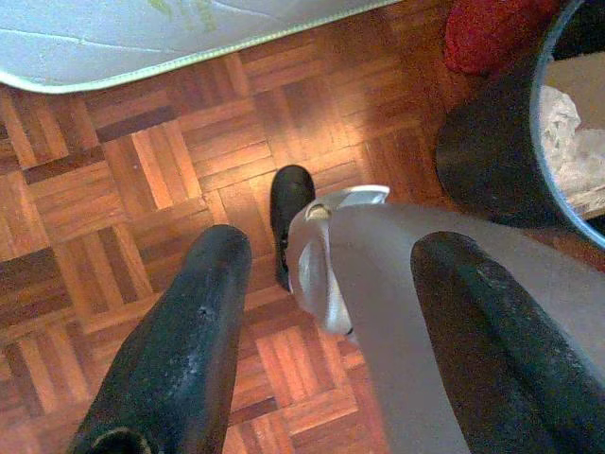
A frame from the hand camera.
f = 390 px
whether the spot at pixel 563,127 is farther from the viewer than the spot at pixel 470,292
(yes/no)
yes
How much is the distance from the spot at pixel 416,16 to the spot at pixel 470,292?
66.5 centimeters
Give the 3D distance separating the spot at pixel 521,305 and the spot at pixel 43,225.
69.6 centimeters
